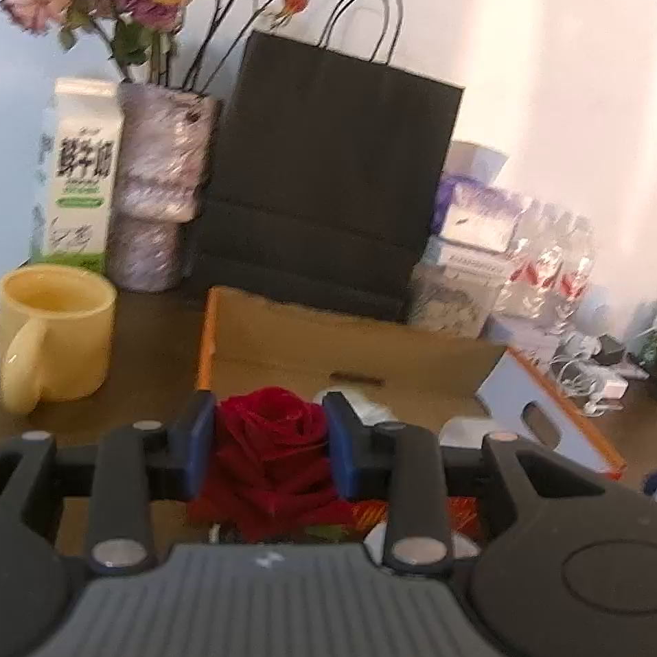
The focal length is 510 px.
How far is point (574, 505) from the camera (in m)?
0.06
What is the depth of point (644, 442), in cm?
50.9
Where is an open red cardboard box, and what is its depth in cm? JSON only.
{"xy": [344, 362], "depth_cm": 51.3}
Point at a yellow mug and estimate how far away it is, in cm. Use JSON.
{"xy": [56, 340], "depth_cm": 34.6}
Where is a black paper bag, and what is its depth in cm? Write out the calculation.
Position in the image: (323, 189)
Edges: (221, 126), (438, 178)
Size in the image = √((438 − 221)² + (178 − 126)²) = 223 px
Physical size ≈ 25.4 cm
Depth = focal length × physical size / size in the image = 510 × 25.4 / 223 = 58.1 cm
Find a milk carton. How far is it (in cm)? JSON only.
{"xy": [79, 189], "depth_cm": 50.9}
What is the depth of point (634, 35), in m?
0.61
